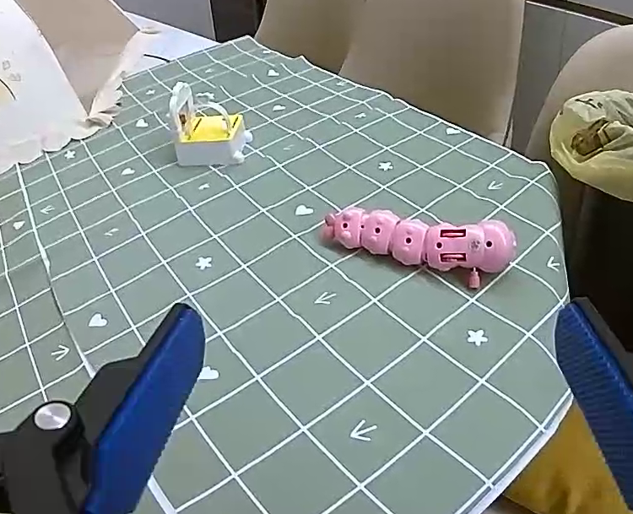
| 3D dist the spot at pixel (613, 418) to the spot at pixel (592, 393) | 1.0 cm |
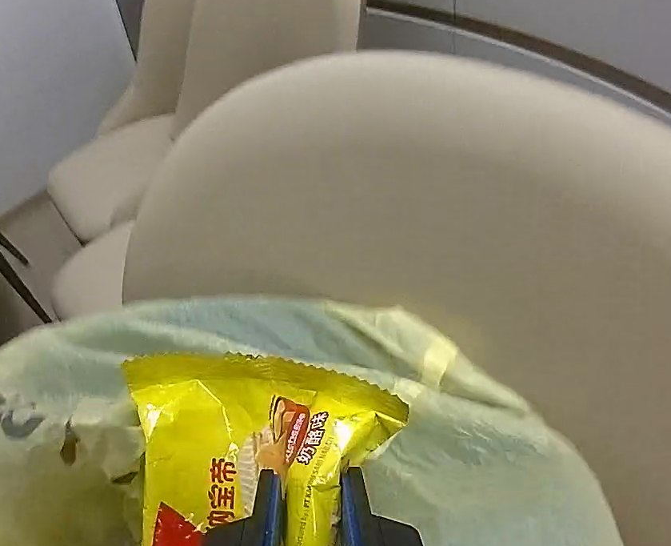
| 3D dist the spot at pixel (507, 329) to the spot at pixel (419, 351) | 3.0 cm |
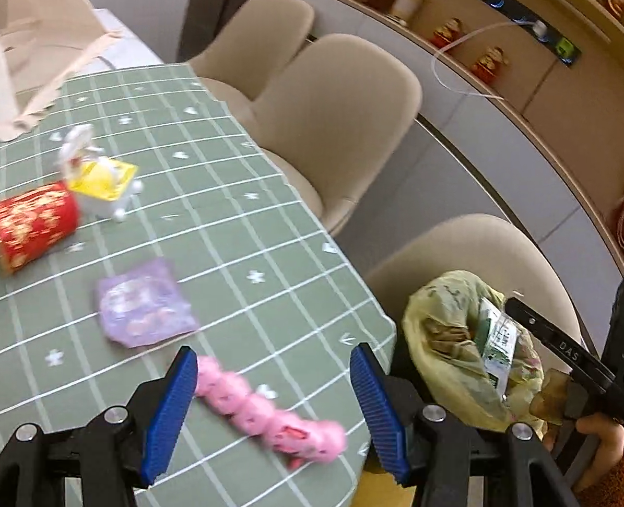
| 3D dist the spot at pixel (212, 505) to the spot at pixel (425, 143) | 96.3 cm |
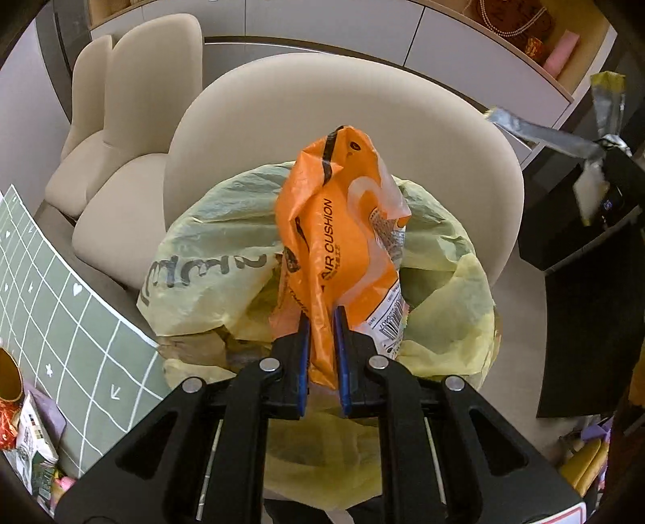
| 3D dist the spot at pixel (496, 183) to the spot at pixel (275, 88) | 20.9 cm |
